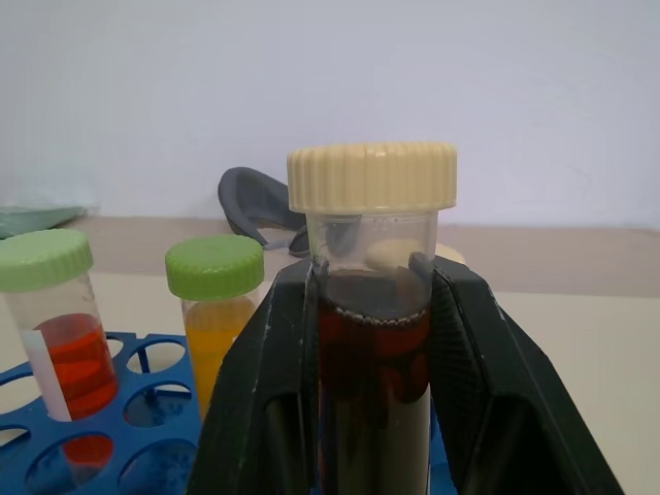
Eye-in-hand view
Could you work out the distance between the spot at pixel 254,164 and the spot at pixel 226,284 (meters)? 0.435 m
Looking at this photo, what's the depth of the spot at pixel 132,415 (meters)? 0.184 m
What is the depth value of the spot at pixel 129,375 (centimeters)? 19.1 cm
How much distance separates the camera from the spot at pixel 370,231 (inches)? 2.8 in
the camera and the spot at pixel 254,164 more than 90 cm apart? Nope
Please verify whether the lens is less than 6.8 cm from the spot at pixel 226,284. Nope
